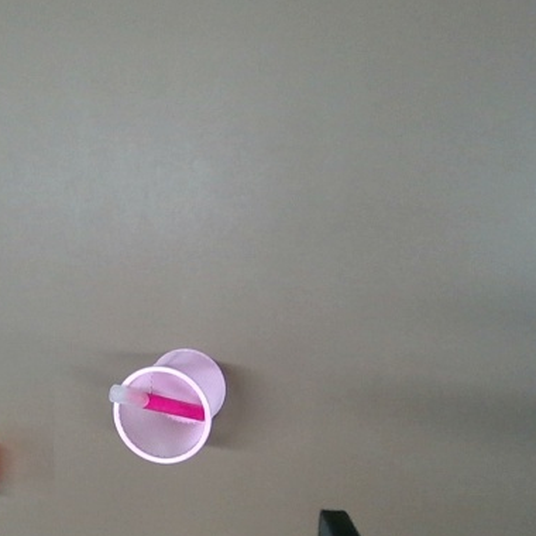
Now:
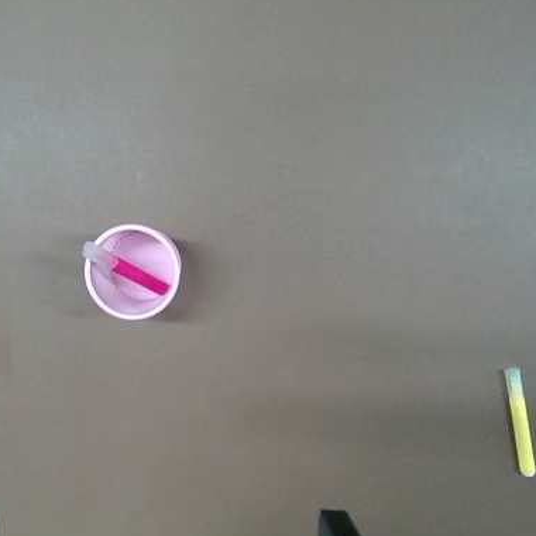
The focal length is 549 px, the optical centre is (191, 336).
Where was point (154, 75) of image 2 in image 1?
[203, 192]
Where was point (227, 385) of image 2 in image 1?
[271, 518]
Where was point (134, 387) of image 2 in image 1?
[173, 508]
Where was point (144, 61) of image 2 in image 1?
[193, 178]
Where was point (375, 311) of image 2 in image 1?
[445, 456]
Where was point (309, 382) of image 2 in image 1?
[363, 526]
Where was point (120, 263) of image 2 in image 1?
[152, 401]
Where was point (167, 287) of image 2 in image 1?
[209, 413]
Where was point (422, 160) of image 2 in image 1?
[509, 291]
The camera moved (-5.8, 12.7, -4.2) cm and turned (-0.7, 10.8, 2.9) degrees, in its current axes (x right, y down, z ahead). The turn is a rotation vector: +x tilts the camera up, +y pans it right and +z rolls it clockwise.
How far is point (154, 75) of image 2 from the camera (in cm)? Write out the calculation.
Same point in image 1: (203, 192)
Lens distortion: small
With the camera's turn undone = (203, 192) rotated by (0.7, -10.8, -2.9) degrees = (91, 185)
Parallax in y = 185 − 75 = 110 px
Pixels from centre = 185 − 336 = -151 px
Depth = (focal length × move down − pixels from centre × move ahead) / parallax = (549 × 12.7 − (-151) × (-4.2)) / 110 = (6972.3 − 634.2) / 110 = 6338.1 / 110 = 57.6 cm
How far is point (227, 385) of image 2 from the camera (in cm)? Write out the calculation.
Same point in image 1: (271, 518)
Lens distortion: small
With the camera's turn undone = (271, 518) rotated by (0.7, -10.8, -2.9) degrees = (176, 507)
Parallax in y = 507 − 385 = 122 px
Pixels from centre = 507 − 336 = 171 px
Depth = (focal length × move down − pixels from centre × move ahead) / parallax = (549 × 12.7 − 171 × (-4.2)) / 122 = (6972.3 − (-718.2)) / 122 = 7690.5 / 122 = 63.0 cm
